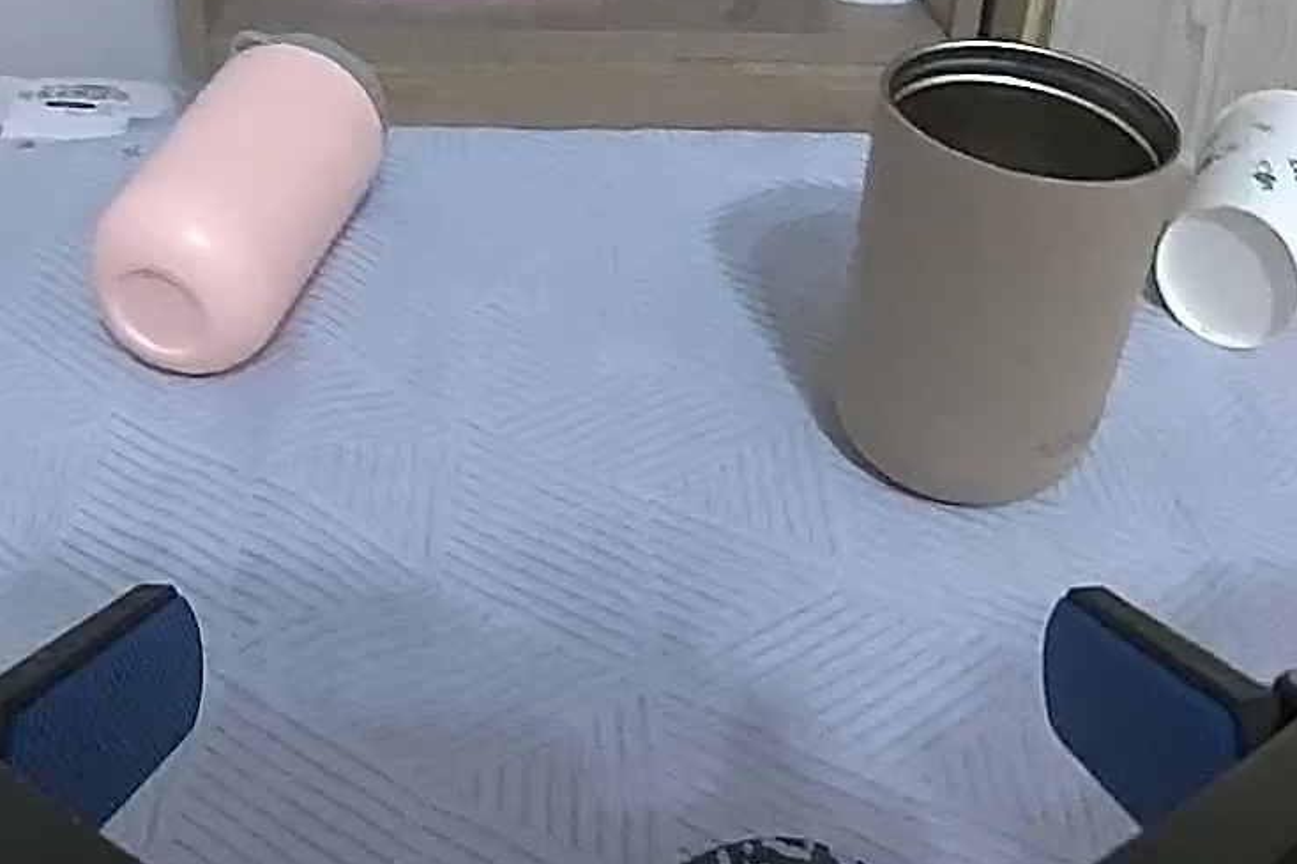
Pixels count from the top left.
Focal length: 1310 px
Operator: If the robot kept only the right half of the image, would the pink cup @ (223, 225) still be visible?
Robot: no
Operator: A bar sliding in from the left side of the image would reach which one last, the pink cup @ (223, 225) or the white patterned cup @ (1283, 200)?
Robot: the white patterned cup
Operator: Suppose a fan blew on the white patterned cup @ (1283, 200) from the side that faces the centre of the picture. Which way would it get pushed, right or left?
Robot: right
